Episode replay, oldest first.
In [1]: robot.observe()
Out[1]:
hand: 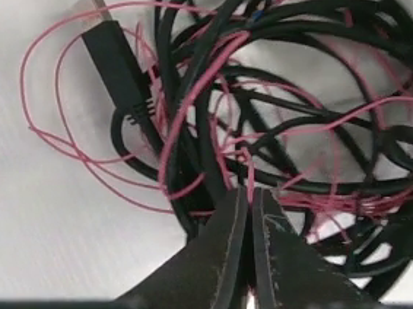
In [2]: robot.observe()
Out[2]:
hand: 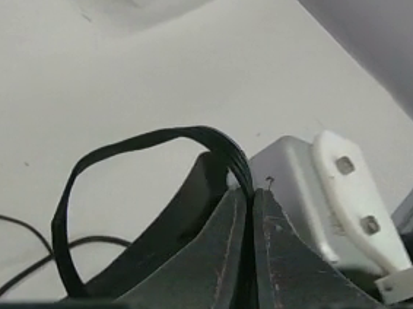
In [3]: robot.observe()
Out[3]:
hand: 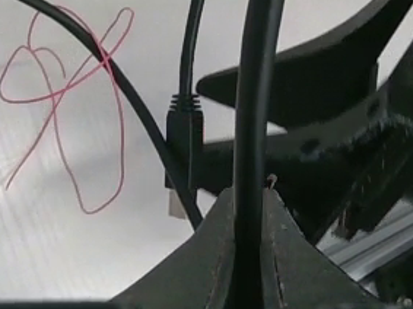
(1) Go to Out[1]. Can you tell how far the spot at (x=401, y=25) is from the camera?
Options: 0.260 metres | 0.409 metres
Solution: 0.260 metres
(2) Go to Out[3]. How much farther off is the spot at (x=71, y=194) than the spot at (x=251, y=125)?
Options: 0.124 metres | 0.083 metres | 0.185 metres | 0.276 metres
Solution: 0.276 metres
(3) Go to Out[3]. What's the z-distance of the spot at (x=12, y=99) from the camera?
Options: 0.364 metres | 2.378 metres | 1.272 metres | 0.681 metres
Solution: 0.364 metres
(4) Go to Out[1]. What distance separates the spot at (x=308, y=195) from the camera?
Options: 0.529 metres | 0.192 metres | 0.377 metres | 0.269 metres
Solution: 0.269 metres
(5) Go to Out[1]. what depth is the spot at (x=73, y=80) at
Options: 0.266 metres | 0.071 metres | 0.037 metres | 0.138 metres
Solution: 0.266 metres
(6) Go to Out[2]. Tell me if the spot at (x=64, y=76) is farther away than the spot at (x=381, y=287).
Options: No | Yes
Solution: Yes
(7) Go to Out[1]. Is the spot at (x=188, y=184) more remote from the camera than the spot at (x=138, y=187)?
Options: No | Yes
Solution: No
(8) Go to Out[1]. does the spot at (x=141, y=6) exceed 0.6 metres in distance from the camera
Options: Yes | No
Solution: No
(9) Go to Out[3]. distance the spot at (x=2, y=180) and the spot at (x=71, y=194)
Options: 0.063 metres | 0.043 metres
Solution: 0.043 metres
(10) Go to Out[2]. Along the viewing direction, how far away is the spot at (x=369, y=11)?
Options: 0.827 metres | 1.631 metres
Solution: 0.827 metres
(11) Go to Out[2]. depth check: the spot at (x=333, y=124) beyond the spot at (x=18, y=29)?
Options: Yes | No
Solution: Yes
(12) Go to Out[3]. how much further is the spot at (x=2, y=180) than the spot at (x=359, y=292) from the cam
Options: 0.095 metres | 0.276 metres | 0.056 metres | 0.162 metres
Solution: 0.276 metres
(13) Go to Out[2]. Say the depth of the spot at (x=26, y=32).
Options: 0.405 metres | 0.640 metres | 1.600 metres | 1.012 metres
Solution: 0.640 metres
